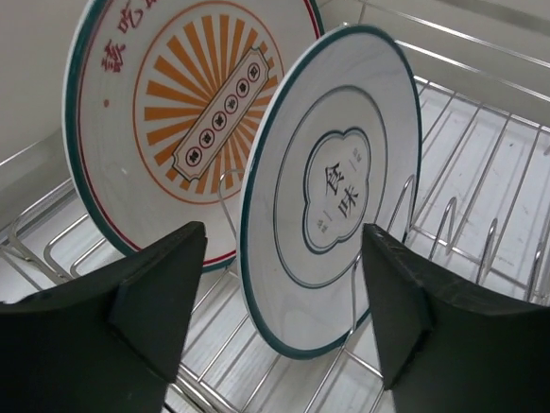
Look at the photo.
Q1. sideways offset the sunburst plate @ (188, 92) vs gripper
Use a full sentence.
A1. For the fingers to line up with the sunburst plate @ (188, 92), the hand should shift 2.1 inches left.

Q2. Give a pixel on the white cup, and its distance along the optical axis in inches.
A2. This image doesn't seem to have a white cup in it.

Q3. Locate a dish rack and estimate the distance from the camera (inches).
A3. (490, 148), 14.8 inches

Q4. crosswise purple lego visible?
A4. no

